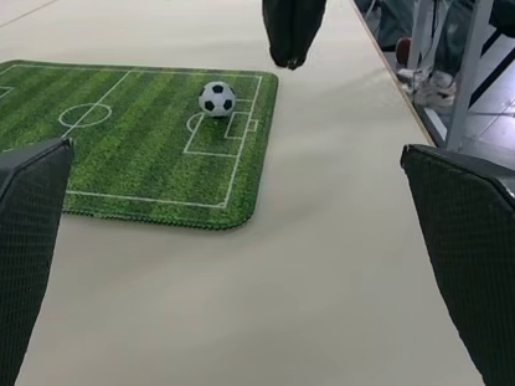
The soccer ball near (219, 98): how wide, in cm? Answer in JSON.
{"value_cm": 2.2}
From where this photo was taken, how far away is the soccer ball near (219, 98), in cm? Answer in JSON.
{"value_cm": 30.1}
